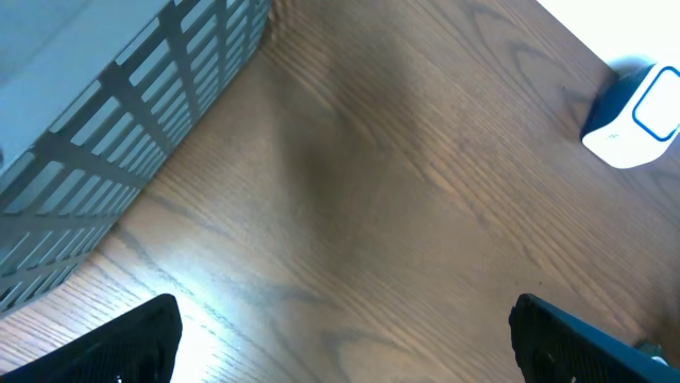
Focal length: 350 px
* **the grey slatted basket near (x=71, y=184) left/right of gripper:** left
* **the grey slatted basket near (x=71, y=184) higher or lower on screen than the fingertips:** higher
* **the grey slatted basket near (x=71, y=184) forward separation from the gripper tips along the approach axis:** 9.4 centimetres
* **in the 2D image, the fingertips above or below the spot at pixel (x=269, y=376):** above
